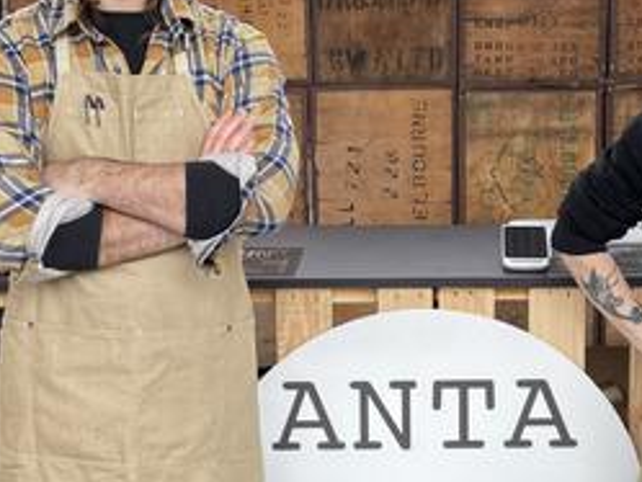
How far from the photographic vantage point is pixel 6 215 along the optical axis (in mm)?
1944

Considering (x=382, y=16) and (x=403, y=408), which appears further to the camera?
(x=382, y=16)

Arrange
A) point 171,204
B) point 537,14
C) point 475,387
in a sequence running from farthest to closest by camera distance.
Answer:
point 537,14 > point 475,387 > point 171,204

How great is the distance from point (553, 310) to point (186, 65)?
2.61ft

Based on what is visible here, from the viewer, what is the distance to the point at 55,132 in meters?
2.02

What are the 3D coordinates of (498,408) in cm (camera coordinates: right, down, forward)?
(32, 30, 237)

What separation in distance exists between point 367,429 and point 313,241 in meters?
0.50

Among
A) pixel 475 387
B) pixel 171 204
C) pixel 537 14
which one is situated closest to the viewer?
pixel 171 204

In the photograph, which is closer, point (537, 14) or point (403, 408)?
point (403, 408)

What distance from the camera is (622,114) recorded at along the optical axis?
13.7ft

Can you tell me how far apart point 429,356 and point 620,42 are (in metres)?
2.12

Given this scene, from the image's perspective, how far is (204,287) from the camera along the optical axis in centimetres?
203

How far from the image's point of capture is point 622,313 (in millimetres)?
2145

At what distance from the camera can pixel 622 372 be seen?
371cm

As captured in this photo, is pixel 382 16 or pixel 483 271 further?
pixel 382 16

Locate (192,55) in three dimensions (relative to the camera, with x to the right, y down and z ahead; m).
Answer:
(-0.20, -0.28, 2.05)

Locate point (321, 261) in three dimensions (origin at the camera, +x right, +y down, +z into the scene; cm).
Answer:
(0, 4, 251)

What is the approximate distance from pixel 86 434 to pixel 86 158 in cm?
42

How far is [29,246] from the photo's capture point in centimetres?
194

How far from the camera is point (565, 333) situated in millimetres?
2366

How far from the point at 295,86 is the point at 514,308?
1.05 metres

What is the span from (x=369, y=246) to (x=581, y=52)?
178 centimetres

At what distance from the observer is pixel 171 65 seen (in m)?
2.04
